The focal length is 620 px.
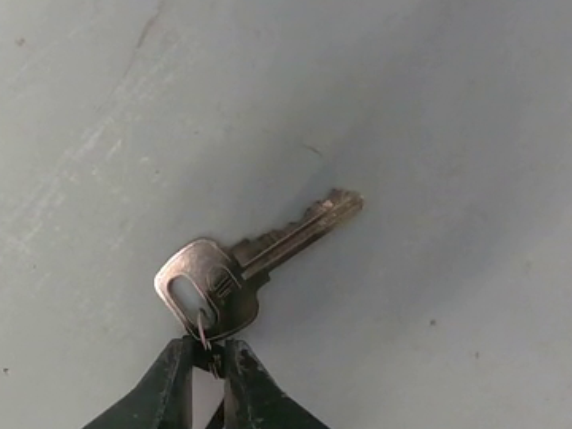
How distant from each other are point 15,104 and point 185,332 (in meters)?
0.072

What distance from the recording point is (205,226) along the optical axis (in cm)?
15.7

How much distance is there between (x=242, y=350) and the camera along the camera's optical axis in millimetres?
132

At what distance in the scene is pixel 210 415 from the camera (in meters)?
0.167

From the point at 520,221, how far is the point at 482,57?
41 millimetres

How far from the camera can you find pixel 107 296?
159 millimetres

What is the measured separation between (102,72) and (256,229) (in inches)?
2.10

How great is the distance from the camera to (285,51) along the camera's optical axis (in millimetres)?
151

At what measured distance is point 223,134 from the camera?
0.503 ft

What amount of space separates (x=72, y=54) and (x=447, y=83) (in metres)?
0.089

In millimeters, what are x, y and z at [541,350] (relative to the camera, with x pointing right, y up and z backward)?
(67, -36, -169)

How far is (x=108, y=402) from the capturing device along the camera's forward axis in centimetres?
16.5

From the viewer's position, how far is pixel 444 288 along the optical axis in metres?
0.164

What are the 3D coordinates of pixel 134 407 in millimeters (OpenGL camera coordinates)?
(-24, -31, -95)

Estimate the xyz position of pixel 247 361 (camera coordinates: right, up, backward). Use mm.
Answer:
(-8, -30, -124)

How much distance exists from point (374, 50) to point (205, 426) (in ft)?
0.351

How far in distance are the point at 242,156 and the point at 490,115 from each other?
0.195 ft

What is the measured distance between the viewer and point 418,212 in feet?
0.526

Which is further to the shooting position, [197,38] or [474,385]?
[474,385]
